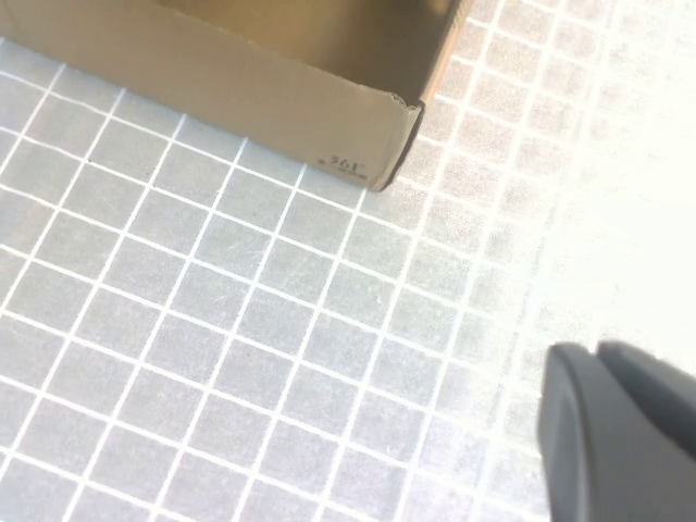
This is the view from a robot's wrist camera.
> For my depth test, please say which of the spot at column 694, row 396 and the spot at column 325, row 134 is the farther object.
the spot at column 325, row 134
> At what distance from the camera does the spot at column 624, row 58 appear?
55.1 centimetres
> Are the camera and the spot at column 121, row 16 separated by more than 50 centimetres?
no
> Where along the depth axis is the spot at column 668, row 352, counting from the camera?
47.9 centimetres
